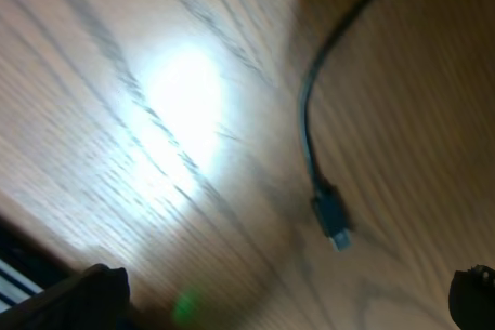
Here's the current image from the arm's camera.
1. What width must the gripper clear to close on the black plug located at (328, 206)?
1.7 centimeters.
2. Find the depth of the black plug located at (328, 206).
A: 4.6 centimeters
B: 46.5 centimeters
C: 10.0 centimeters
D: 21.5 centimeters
D
